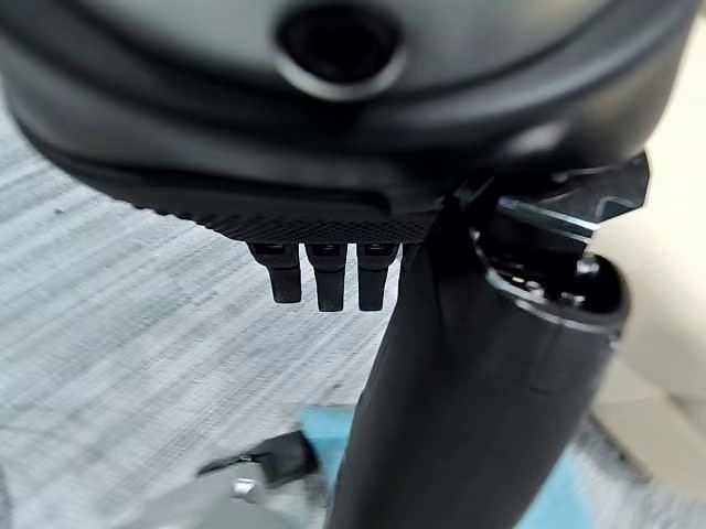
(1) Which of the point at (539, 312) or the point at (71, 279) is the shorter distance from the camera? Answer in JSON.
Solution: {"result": "point at (539, 312)"}
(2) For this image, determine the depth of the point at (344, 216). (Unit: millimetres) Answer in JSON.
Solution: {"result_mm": 72}
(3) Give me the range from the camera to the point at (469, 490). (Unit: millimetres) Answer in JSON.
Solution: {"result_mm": 74}
